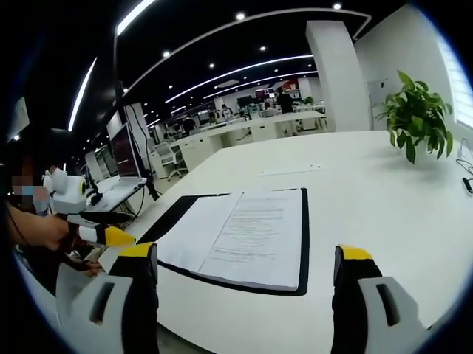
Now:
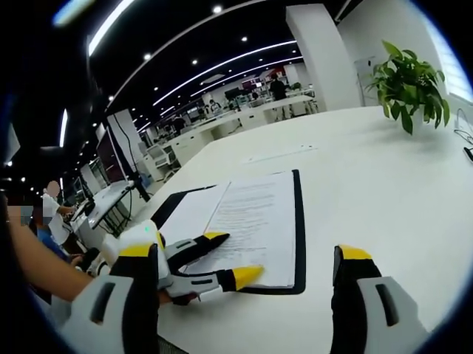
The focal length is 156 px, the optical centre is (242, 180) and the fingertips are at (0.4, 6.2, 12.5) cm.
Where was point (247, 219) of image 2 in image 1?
[259, 228]
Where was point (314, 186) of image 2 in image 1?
[321, 204]
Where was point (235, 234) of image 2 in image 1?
[247, 240]
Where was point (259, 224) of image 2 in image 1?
[269, 234]
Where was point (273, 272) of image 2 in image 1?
[280, 275]
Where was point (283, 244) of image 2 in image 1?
[290, 253]
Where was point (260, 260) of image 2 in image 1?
[269, 265]
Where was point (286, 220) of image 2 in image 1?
[294, 233]
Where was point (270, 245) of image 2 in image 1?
[278, 252]
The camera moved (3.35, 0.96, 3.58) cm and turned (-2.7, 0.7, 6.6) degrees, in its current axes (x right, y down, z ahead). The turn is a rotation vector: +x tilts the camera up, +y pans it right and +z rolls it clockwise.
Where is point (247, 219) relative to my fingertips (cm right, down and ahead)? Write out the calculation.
Same point in image 1: (259, 228)
Lens distortion: small
Without the rotation = (259, 228) rotated by (2.7, -0.7, -6.6) degrees = (262, 218)
Shift in x = 262 - 247 = 15 px
Pixels from centre = 262 - 242 = 20 px
Depth = (focal length * move right - pixels from centre * move ahead) / shift = (156 * 3.35 - 20 * 3.58) / 15 = (522.6 - 71.6) / 15 = 451 / 15 = 30.1 cm
Right of the camera ≈ 1.1 cm
Down from the camera ≈ 7.6 cm
From the fingertips = (right, down, depth) - fingertips = (1.1, 7.6, 30.1) - (0.4, 6.2, 12.5) = (0.7, 1.4, 17.6) cm
Would the fingertips close on that exact spot? no
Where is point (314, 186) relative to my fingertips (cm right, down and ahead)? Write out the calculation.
Same point in image 1: (321, 204)
Lens distortion: small
Without the rotation = (321, 204) rotated by (2.7, -0.7, -6.6) degrees = (320, 187)
Shift in x = 320 - 314 = 6 px, too small to triangulate
Estimated depth ≈ 32.6 cm
Right of the camera ≈ 16.2 cm
Down from the camera ≈ 1.2 cm
From the fingertips = (right, down, depth) - fingertips = (16.2, 1.2, 32.6) - (0.4, 6.2, 12.5) = (15.8, -5.0, 20.1) cm
Would the fingertips close on that exact spot? no
